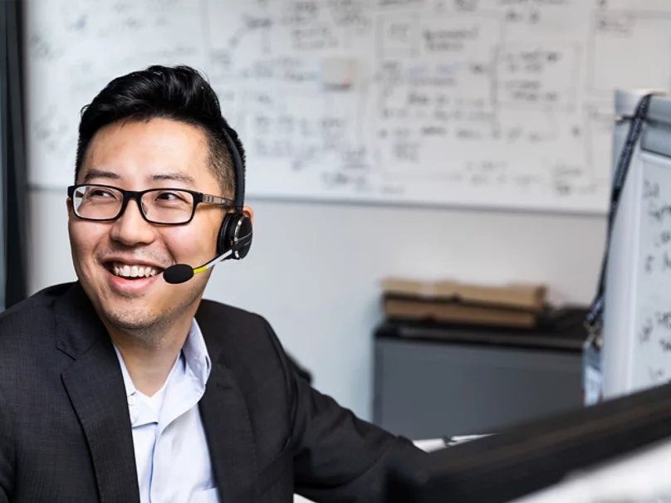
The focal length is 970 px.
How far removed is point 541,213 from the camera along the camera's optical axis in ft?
11.3

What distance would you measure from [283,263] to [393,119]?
2.25 feet

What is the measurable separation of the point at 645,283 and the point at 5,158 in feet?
9.23

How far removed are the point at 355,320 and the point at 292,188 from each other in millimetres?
552

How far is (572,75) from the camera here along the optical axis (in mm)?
3340

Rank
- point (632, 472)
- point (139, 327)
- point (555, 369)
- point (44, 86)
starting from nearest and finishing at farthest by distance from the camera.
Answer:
point (632, 472)
point (139, 327)
point (555, 369)
point (44, 86)

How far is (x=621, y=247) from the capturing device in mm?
1728

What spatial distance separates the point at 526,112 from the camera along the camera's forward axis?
3.40 meters

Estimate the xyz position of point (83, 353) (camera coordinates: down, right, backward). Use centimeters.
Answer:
(13, -31, -121)

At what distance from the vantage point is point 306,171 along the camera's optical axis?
3.59 meters

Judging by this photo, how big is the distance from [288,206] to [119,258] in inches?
95.5

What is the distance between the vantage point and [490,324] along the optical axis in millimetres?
3328

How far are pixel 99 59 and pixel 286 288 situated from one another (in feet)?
3.70

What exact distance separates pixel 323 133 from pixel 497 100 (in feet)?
2.11

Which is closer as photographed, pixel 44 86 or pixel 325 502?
pixel 325 502

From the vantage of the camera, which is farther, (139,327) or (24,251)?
(24,251)

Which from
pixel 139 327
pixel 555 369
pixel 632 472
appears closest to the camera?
pixel 632 472

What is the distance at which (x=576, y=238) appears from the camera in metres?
3.43

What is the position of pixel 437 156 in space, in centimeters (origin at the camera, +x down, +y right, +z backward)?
(-34, 37, -349)

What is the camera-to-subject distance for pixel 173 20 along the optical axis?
363 centimetres

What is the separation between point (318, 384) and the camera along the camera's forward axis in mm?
3758

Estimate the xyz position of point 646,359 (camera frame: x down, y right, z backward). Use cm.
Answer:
(19, 54, -167)

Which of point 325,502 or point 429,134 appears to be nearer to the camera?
point 325,502
